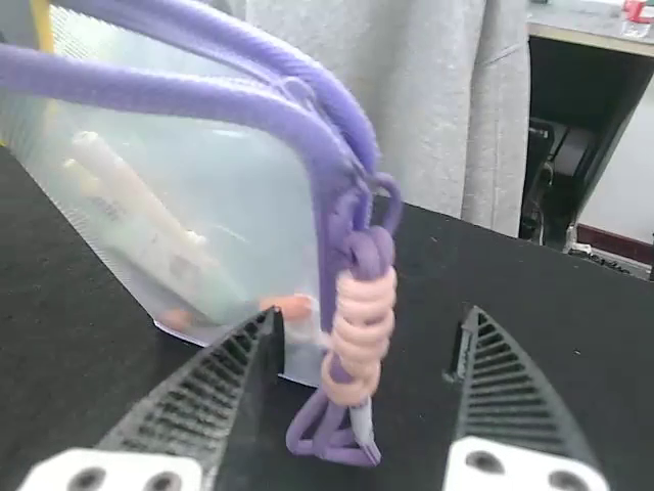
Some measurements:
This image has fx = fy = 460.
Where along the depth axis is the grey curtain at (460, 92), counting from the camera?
48.6cm
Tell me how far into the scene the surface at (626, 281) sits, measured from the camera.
33.2cm
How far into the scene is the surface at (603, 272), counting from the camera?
33.9cm
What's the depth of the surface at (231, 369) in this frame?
10.2cm
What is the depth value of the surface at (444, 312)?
30.1cm
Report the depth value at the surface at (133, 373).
25.4cm
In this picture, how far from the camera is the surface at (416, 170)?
54.3cm
